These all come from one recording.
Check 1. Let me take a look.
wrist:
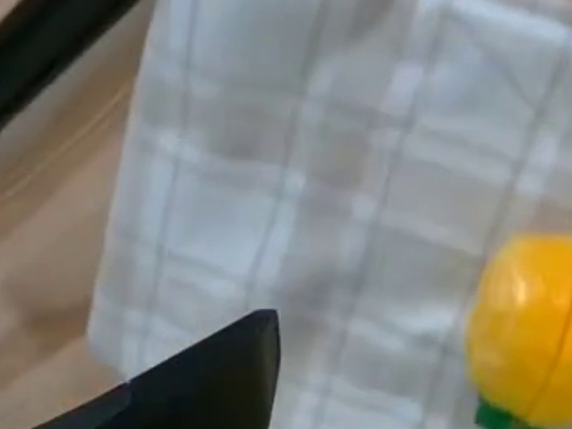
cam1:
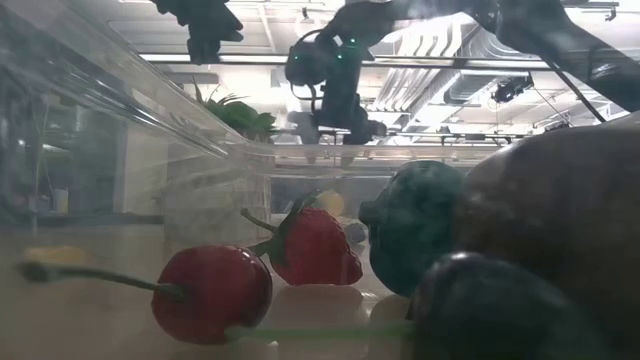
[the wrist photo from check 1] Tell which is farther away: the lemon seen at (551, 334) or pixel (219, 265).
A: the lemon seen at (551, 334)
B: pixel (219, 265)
B
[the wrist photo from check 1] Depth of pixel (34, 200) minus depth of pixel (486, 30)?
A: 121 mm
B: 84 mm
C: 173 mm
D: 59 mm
A
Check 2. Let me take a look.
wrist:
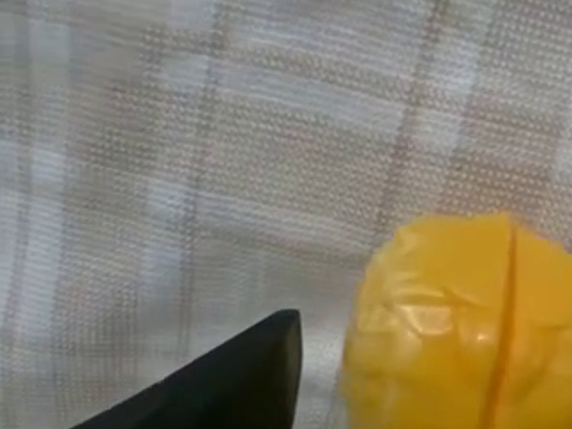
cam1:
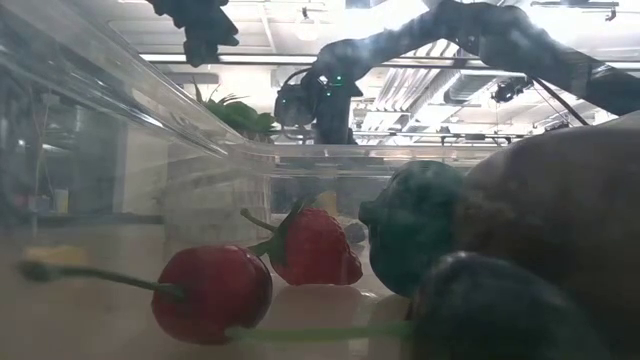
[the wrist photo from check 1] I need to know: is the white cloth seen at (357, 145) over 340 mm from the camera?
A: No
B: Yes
A
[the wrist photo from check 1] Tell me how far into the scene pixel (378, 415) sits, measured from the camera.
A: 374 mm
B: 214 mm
B
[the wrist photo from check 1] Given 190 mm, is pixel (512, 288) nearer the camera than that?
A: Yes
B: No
A
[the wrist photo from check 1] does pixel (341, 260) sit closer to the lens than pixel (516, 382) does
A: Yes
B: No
B
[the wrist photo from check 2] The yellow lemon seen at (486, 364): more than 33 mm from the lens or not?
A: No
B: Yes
B
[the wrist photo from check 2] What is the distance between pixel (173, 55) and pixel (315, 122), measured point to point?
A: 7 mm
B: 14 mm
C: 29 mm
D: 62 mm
C
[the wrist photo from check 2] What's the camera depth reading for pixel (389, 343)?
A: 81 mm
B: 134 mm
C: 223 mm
A
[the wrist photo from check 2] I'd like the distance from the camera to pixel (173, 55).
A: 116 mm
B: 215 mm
A
